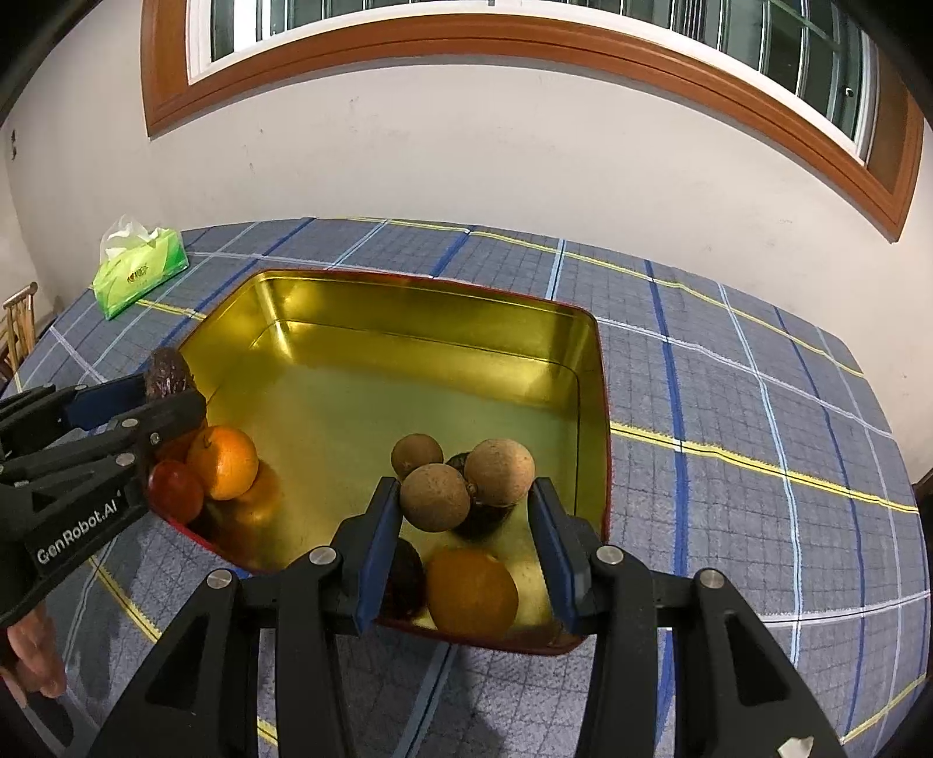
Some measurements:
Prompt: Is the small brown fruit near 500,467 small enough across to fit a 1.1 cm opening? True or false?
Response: false

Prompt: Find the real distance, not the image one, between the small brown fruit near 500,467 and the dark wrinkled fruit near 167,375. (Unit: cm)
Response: Close to 14.8 cm.

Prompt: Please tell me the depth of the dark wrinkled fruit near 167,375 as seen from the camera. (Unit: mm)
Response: The dark wrinkled fruit near 167,375 sits about 120 mm away.

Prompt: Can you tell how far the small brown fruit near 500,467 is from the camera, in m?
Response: Maybe 0.112 m.

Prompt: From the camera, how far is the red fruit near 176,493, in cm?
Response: 11.7 cm, roughly.

